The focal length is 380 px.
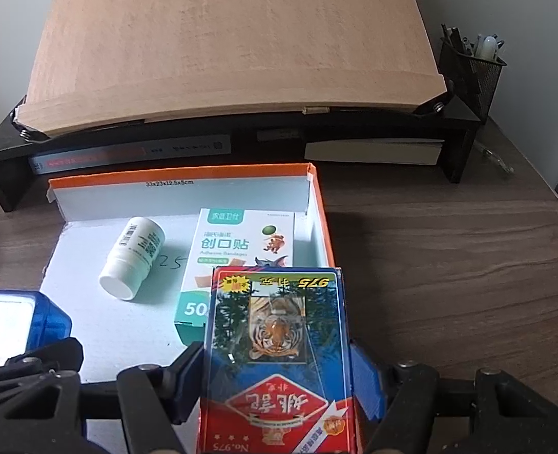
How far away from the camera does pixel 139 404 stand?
0.073 metres

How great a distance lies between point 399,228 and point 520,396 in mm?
253

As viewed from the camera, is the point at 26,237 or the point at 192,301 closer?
the point at 192,301

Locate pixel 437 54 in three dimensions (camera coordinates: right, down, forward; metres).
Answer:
(0.224, -0.248, 0.473)

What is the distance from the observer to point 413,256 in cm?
29.3

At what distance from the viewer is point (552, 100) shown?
52.7 centimetres

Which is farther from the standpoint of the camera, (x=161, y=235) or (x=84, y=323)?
(x=161, y=235)

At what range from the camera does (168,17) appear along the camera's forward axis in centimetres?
30.8

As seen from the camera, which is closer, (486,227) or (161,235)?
(161,235)

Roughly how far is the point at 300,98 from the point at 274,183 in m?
0.070

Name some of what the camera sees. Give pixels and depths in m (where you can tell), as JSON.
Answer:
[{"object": "bottle", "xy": [133, 257], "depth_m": 0.248}, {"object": "playing-card box", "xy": [278, 354], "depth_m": 0.128}, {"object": "mesh pen holder", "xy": [475, 77]}, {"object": "floss-pick box", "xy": [12, 323], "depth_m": 0.145}]

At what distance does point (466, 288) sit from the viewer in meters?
0.270

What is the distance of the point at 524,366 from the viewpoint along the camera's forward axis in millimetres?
220

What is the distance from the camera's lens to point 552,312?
0.252m

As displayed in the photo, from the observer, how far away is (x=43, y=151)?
0.289 meters

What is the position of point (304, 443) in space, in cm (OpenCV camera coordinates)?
(0.8, 6.9, 10.8)

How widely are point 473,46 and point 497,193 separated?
0.202 meters

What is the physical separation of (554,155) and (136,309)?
0.774 metres
